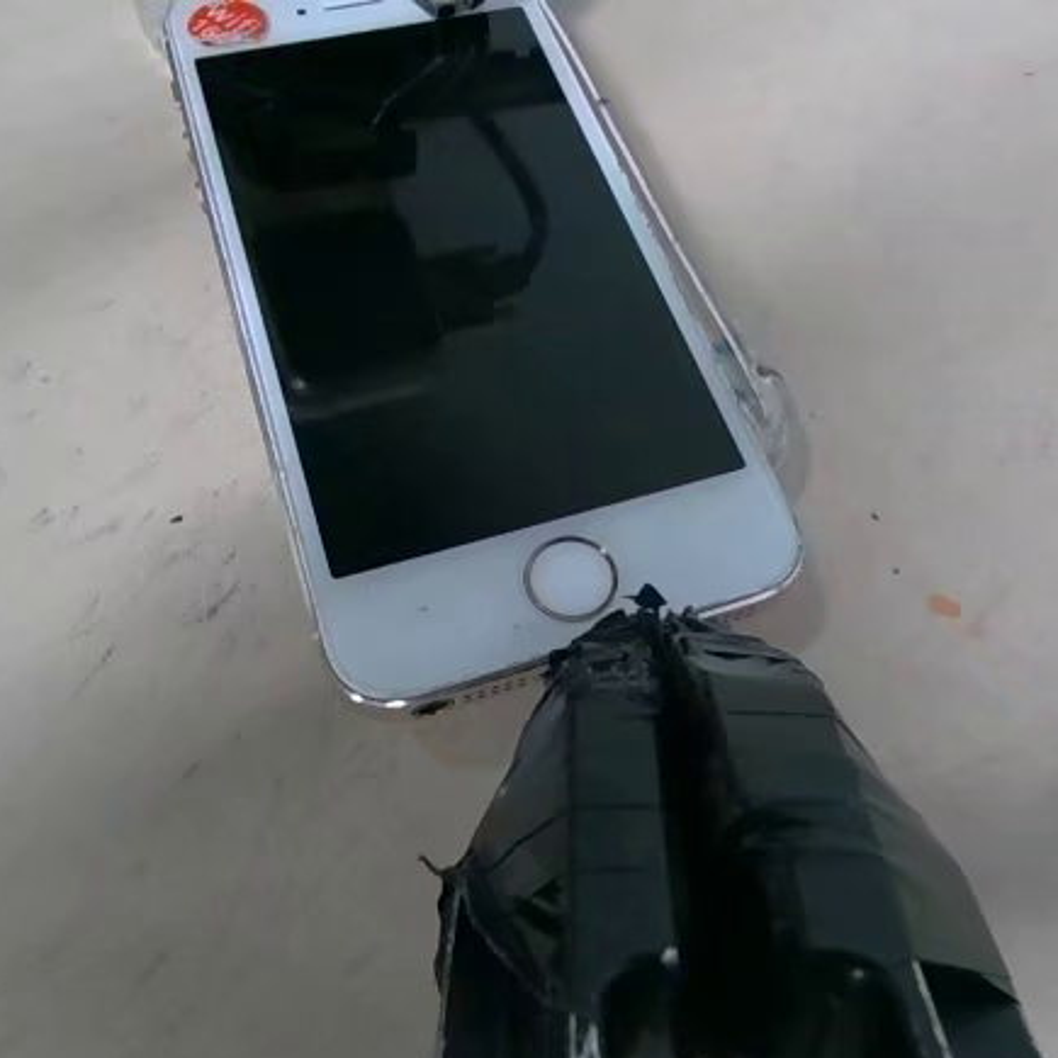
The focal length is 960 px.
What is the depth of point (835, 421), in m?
0.136
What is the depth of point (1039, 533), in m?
0.132
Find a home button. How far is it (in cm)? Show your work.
Position in the image: (567, 577)
Opposite edges: (540, 608), (600, 548)
Size in the image = √((600 - 540)² + (608 - 548)²) = 85 px
Actual size ≈ 1.1 cm
Depth = focal length · actual size / size in the image = 960 · 1.1 / 85 = 12.4 cm
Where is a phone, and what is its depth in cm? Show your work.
Position in the image: (597, 426)
Opposite edges: (251, 372), (660, 238)
Size in the image = √((660 - 251)² + (372 - 238)²) = 430 px
Actual size ≈ 6.1 cm
Depth = focal length · actual size / size in the image = 960 · 6.1 / 430 = 13.6 cm
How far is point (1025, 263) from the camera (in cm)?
14.5
